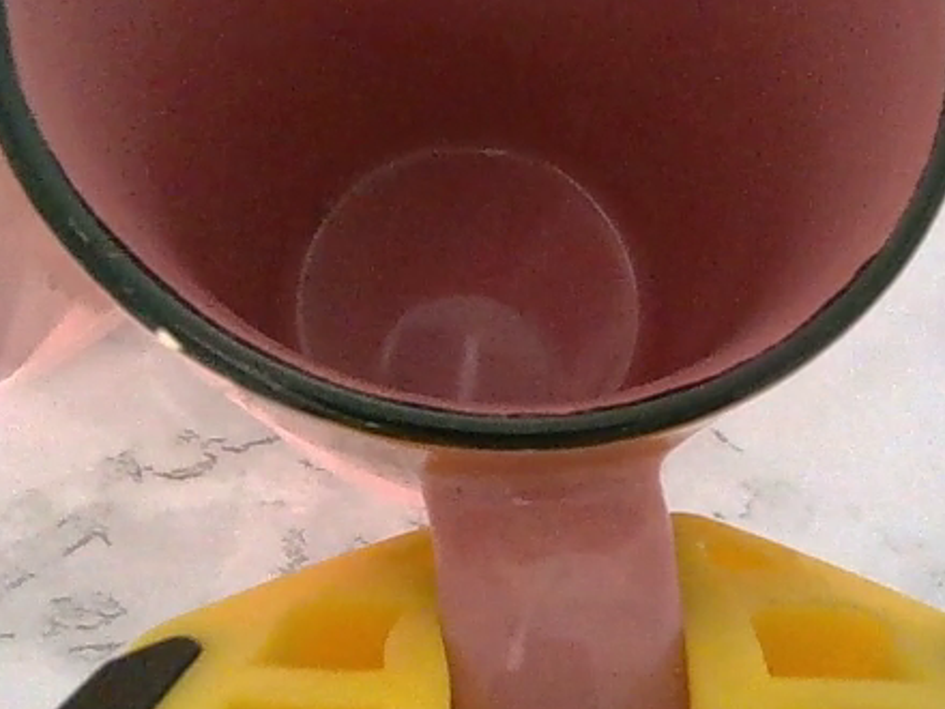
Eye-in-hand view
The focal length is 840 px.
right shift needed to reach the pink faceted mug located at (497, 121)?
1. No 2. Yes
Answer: 1
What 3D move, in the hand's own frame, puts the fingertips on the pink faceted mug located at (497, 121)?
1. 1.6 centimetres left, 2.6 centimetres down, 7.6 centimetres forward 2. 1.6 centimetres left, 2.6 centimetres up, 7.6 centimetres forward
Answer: 2
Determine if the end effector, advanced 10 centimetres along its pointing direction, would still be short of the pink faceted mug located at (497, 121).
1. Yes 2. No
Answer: 2
